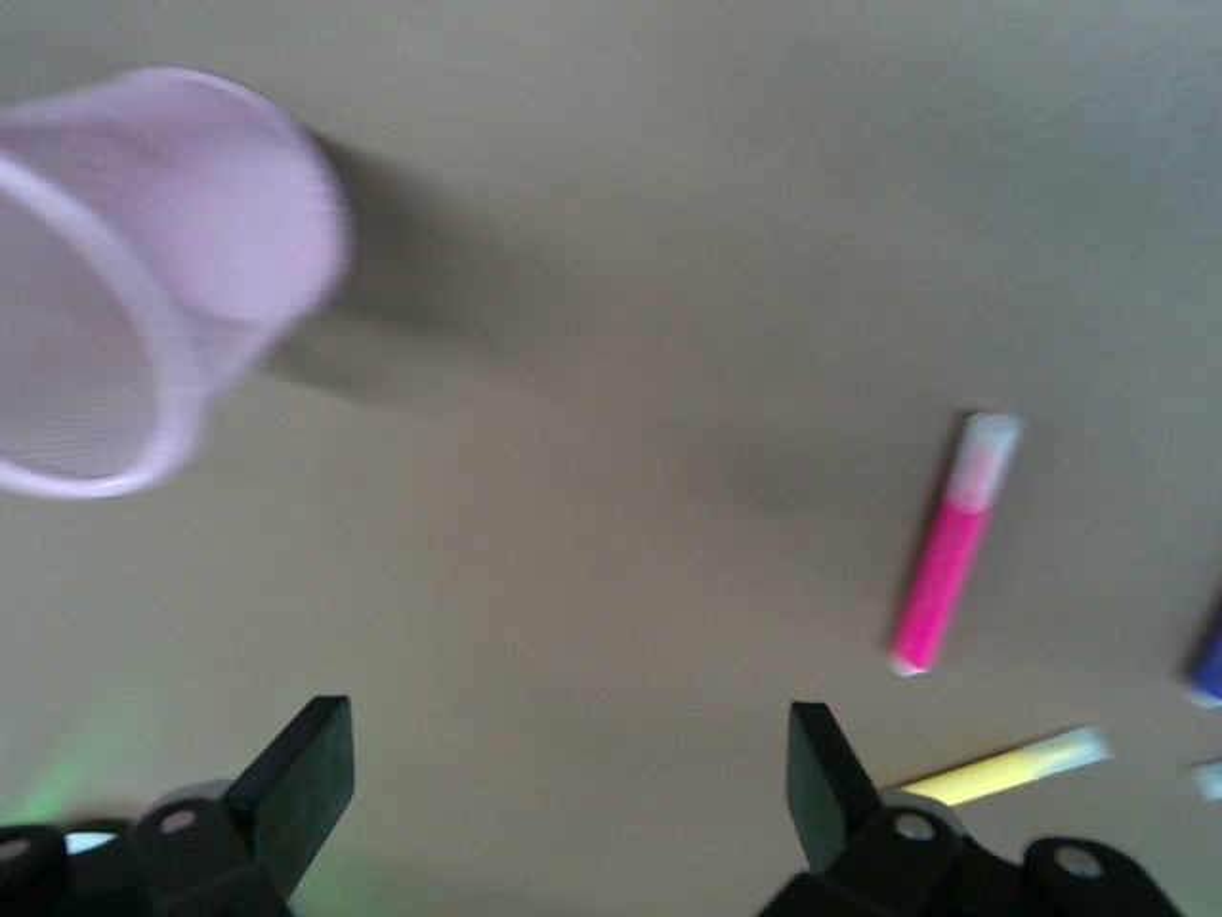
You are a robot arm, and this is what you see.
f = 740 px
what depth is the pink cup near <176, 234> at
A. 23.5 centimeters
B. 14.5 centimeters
A
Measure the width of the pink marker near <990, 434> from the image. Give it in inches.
0.7 inches
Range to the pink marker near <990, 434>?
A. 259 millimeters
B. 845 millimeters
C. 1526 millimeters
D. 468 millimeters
A
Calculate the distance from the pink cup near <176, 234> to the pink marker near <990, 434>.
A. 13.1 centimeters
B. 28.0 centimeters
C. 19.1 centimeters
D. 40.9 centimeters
B
